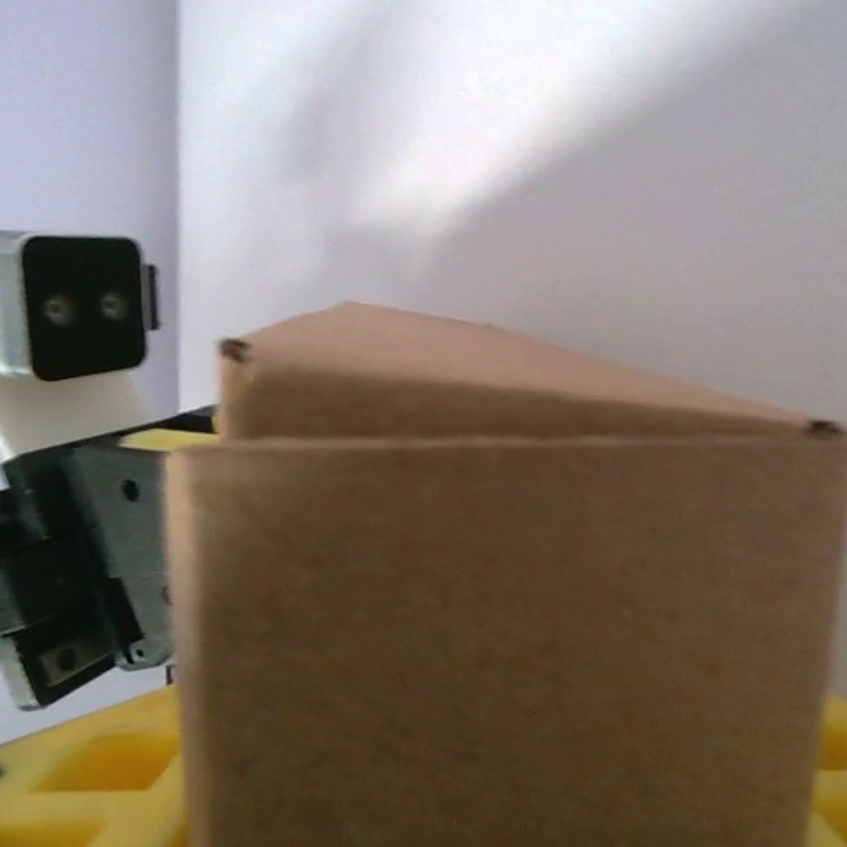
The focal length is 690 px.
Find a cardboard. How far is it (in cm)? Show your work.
Pixel: (505, 583)
Opposite edges: (172, 575), (839, 575)
Span in pixels = 839 - 172 = 667 px
Physical span ~ 5.1 cm
Depth = focal length * physical span / span in pixels = 690 * 5.1 / 667 = 5.3 cm
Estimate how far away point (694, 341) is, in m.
0.126
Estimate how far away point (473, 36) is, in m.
0.186
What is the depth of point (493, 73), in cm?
17.8
